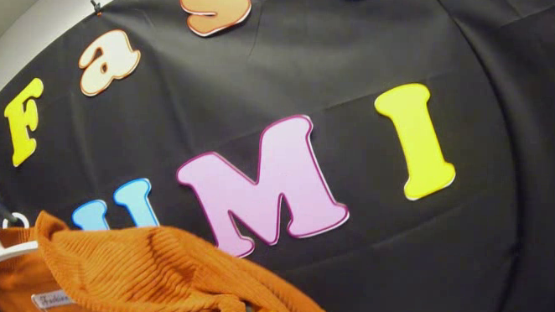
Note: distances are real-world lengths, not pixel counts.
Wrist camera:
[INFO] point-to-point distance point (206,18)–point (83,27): 505 millimeters
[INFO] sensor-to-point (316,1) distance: 633 millimeters
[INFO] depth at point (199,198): 609 millimeters
